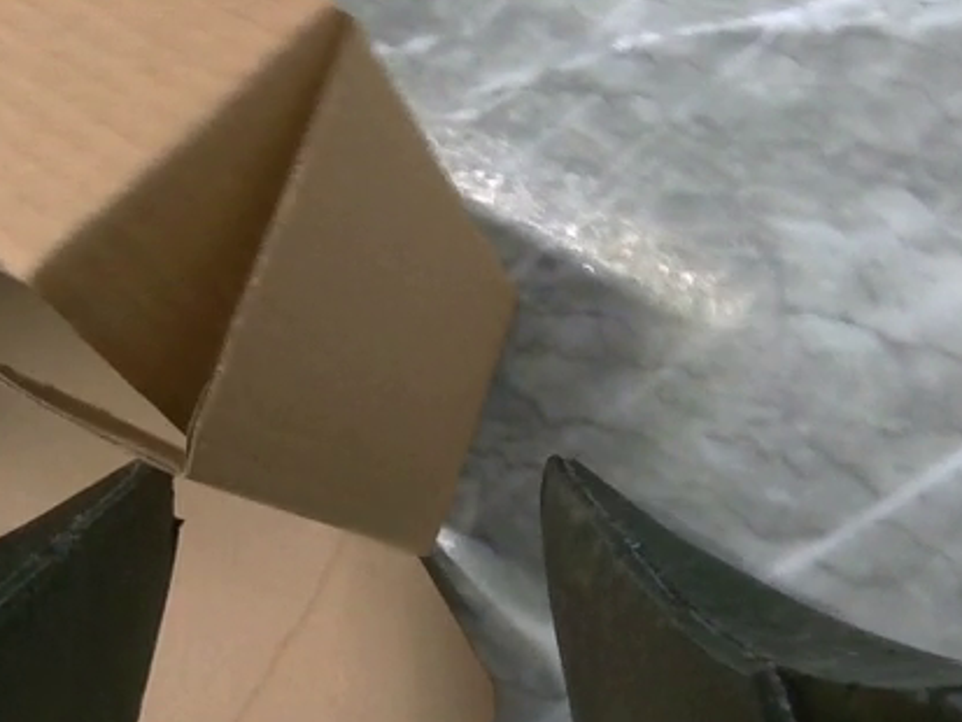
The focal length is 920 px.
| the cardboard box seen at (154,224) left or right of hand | Left |
